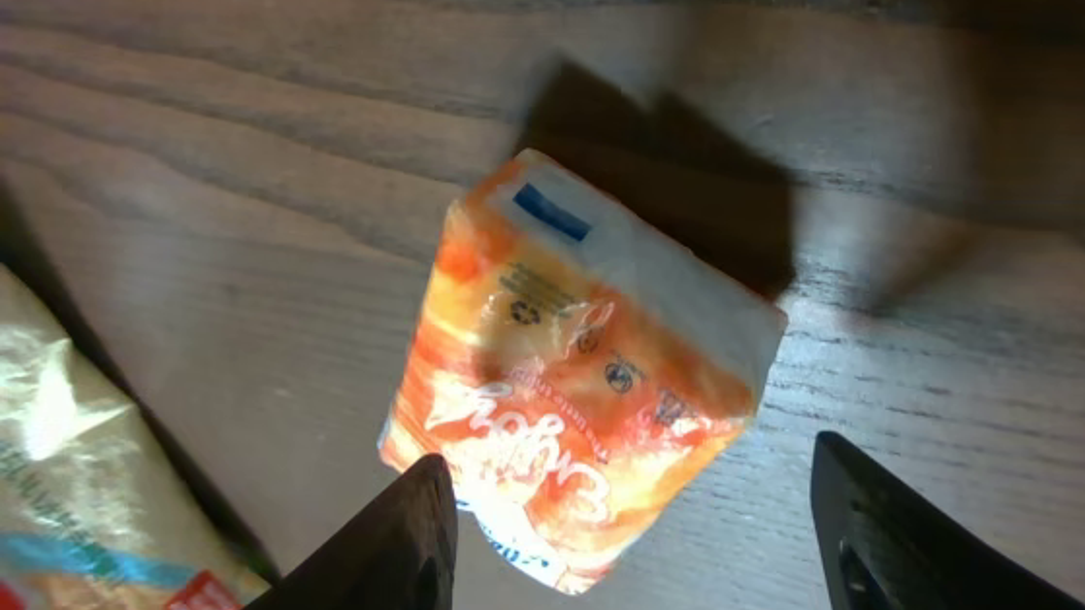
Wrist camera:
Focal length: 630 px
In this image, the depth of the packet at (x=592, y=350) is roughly 90 mm.
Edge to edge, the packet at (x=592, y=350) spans 49 mm.
